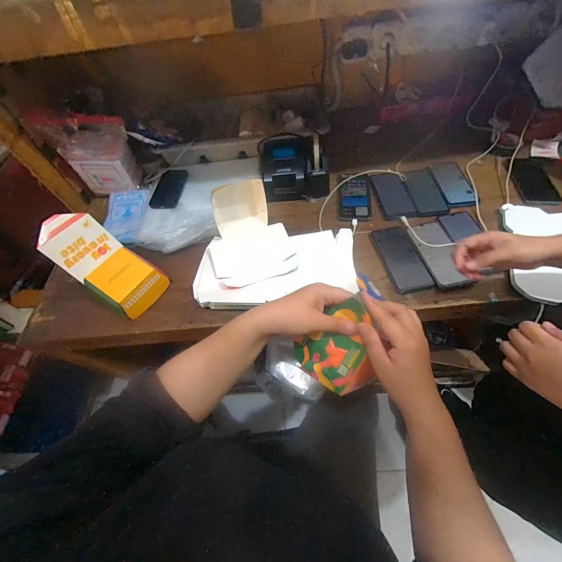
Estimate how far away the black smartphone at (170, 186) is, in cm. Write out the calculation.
Opposite edges: (177, 169), (160, 209)
Real span parallel to the image plane ≈ 11.6 cm
Span in pixels = √((177 - 160)² + (209 - 169)²) = 43 px
Focal length ≈ 250 px
Depth = focal length · real span / span in pixels = 250 · 11.6 / 43 = 67.4 cm
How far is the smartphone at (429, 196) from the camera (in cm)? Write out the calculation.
Opposite edges: (415, 170), (435, 216)
Real span parallel to the image plane ≈ 12.4 cm
Span in pixels = √((435 - 415)² + (216 - 170)²) = 50 px
Depth = focal length · real span / span in pixels = 250 · 12.4 / 50 = 62.0 cm
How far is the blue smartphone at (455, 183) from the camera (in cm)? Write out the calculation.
Opposite edges: (443, 163), (465, 207)
Real span parallel to the image plane ≈ 12.1 cm
Span in pixels = √((465 - 443)² + (207 - 163)²) = 49 px
Depth = focal length · real span / span in pixels = 250 · 12.1 / 49 = 61.7 cm
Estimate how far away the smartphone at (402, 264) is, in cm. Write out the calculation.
Opposite edges: (384, 229), (418, 291)
Real span parallel to the image plane ≈ 14.8 cm
Span in pixels = √((418 - 384)² + (291 - 229)²) = 71 px
Depth = focal length · real span / span in pixels = 250 · 14.8 / 71 = 52.1 cm
